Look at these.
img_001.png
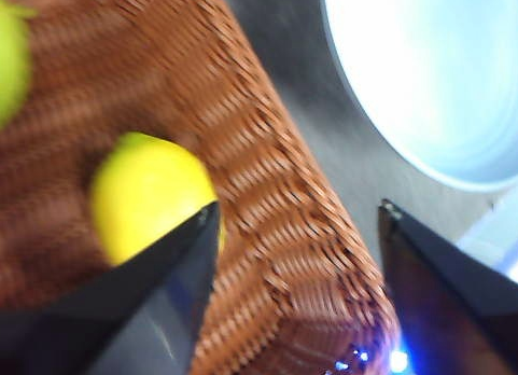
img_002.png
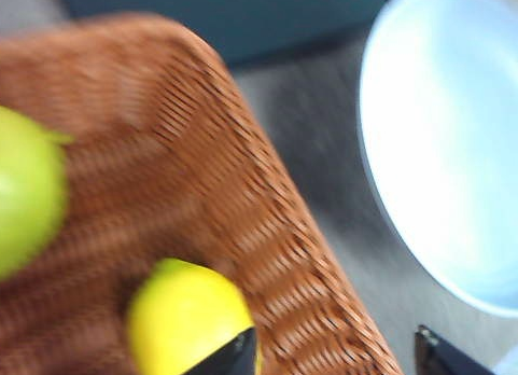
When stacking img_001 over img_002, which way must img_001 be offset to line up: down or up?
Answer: down
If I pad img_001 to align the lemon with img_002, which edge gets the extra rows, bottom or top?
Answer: top
